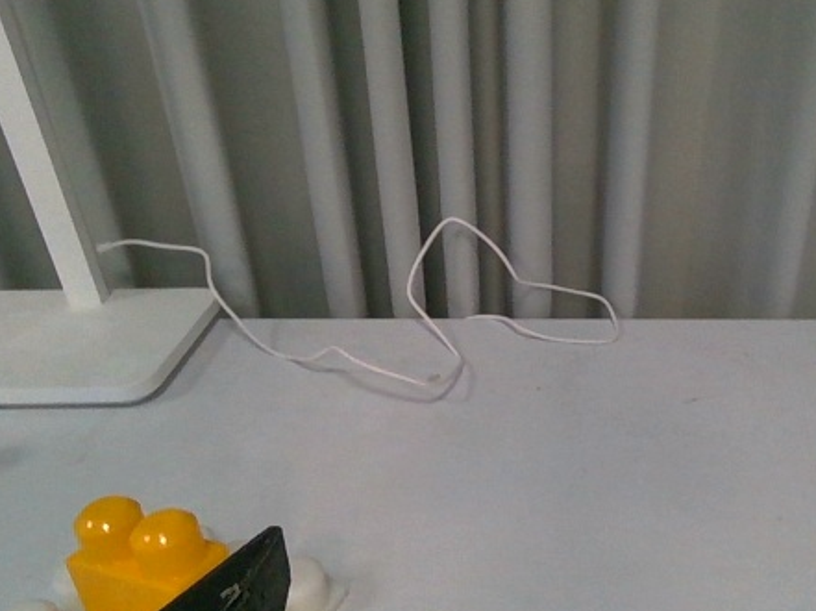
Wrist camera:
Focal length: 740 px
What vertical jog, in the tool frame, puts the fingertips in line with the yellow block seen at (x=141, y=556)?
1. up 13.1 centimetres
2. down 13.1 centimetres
2.
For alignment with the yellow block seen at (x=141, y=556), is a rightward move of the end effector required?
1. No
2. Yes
1.
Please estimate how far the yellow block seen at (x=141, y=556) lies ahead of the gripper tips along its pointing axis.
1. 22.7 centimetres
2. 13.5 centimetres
2.
